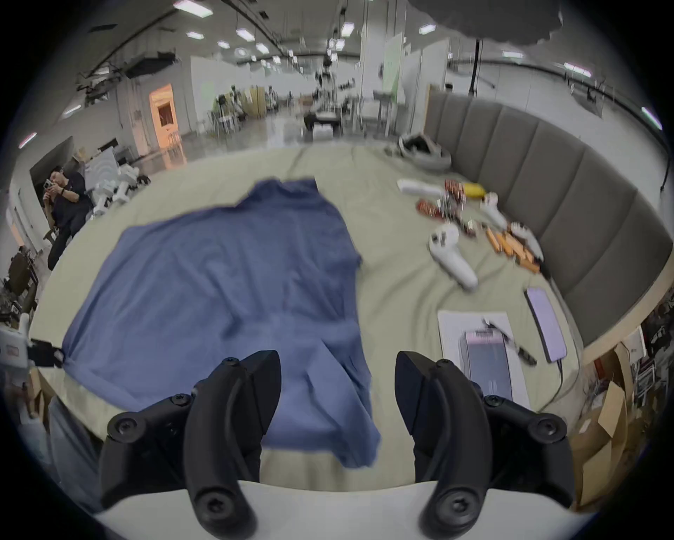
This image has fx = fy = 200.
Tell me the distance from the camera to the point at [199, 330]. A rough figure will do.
Approximately 226 millimetres
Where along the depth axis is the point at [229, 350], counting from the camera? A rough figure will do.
Approximately 214 millimetres
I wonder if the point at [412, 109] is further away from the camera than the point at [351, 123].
Nope
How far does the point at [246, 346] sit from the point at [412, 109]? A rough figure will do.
Approximately 3719 millimetres
